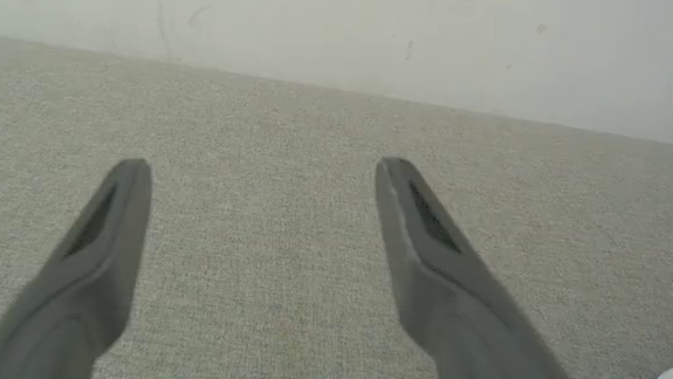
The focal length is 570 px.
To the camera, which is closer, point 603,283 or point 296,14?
point 603,283

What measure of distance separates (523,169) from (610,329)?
14.2 cm

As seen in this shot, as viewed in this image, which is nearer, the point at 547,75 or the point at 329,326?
the point at 329,326

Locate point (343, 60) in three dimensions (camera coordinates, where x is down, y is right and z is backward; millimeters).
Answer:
(-142, 8, -622)

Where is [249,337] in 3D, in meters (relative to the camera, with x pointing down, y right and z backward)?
(0.062, -0.037, -0.246)

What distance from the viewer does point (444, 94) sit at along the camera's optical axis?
644mm

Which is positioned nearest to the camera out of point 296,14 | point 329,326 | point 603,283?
point 329,326

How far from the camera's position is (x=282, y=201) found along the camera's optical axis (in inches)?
12.63

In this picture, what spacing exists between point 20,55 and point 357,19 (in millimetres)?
328

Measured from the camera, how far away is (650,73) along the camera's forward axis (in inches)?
24.75

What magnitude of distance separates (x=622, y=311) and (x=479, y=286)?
25.7cm

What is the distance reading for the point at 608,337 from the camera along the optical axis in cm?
28.6

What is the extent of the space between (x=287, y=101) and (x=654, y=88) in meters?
0.437

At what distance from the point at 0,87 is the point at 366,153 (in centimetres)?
25.7

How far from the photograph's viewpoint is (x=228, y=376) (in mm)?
231

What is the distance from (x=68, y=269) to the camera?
7.8 centimetres

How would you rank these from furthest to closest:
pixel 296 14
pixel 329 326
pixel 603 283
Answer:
pixel 296 14, pixel 603 283, pixel 329 326

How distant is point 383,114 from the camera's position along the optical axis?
17.60 inches

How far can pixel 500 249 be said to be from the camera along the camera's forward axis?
0.322 metres

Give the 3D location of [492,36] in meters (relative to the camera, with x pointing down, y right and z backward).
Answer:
(-0.161, 0.163, -0.606)

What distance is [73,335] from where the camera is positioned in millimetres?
74
